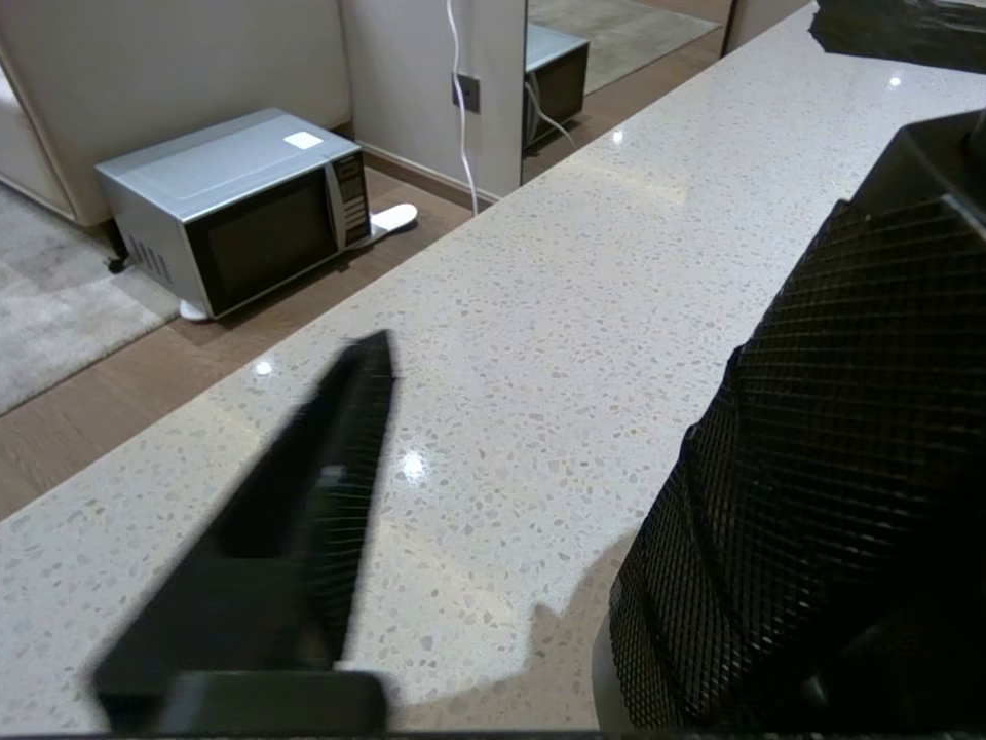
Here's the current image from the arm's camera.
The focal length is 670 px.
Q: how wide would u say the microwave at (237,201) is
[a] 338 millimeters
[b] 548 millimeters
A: b
